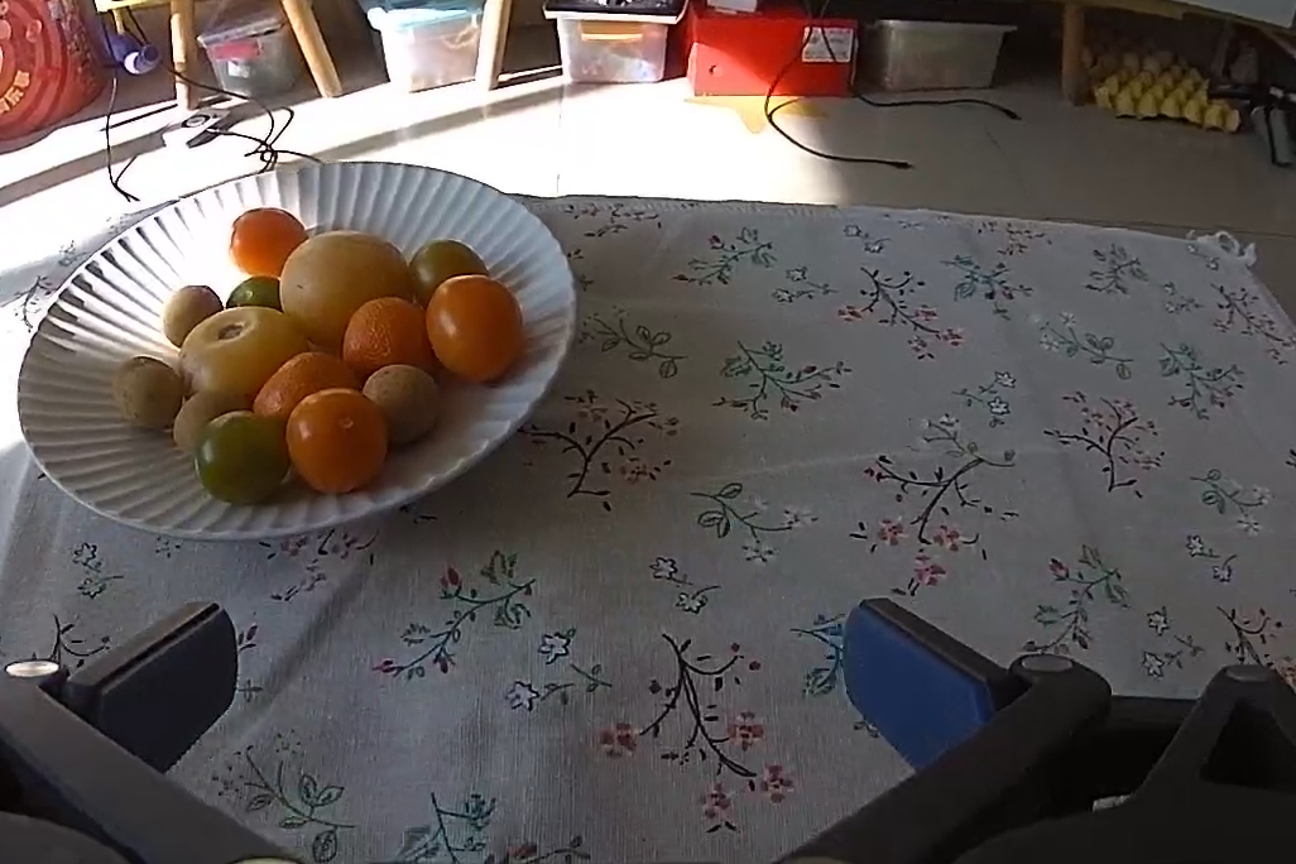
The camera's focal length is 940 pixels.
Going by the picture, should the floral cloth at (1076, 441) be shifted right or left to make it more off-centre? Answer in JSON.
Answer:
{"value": "right"}
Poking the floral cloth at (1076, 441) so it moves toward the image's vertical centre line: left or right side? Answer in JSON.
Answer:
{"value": "right"}
